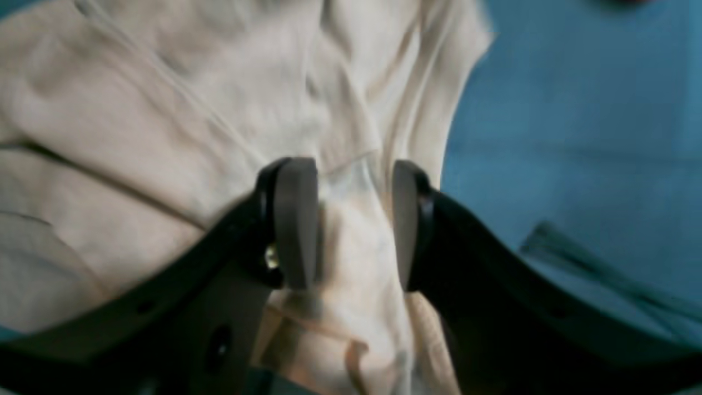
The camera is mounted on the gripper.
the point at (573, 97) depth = 13.2 centimeters
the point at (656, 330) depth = 14.7 centimeters
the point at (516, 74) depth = 13.1 centimeters
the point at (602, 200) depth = 14.0 centimeters
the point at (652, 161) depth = 13.6 centimeters
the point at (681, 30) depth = 12.6 centimeters
